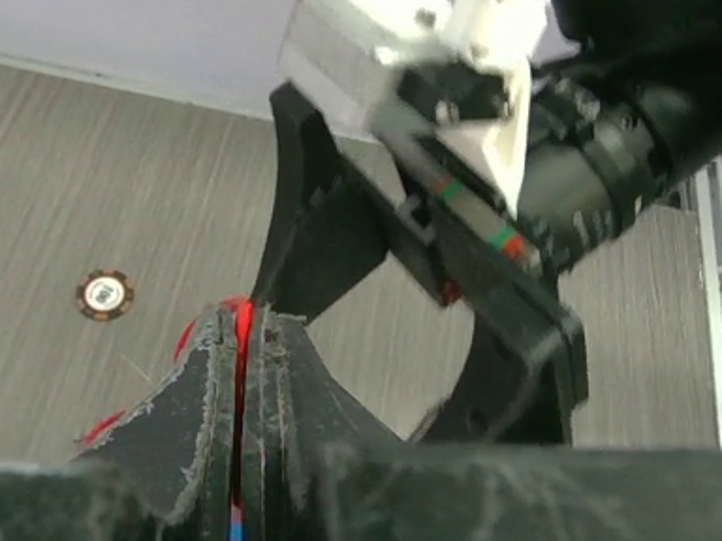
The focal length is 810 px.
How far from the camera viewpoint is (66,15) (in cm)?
65.6

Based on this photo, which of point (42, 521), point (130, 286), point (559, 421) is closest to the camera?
point (42, 521)

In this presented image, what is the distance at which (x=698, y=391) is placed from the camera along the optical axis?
23.44 inches

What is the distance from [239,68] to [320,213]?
407 mm

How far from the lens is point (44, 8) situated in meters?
0.652

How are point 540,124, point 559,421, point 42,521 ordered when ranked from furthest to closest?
point 540,124, point 559,421, point 42,521

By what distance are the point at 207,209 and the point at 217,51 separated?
14.9 centimetres

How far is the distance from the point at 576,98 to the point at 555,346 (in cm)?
9.4

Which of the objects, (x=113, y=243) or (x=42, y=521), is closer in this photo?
(x=42, y=521)

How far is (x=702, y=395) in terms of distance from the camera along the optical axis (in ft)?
1.947

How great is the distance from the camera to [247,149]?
0.646 metres

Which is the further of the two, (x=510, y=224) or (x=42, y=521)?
(x=510, y=224)

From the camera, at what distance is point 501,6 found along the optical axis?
0.194 meters

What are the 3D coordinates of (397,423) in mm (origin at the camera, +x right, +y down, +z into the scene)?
(22, 100, 547)

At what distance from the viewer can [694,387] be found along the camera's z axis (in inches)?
23.47

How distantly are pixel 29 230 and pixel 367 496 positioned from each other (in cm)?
59.7

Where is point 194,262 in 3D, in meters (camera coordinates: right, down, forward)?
(-0.122, -0.006, 0.585)

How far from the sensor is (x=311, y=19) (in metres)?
0.216

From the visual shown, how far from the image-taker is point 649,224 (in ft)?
2.189

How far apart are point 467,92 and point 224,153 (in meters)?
0.465

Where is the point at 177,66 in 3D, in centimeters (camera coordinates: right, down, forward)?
(-15.7, -17.4, 67.3)

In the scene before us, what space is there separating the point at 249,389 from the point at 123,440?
2.2 cm

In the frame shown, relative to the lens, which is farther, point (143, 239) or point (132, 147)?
point (132, 147)
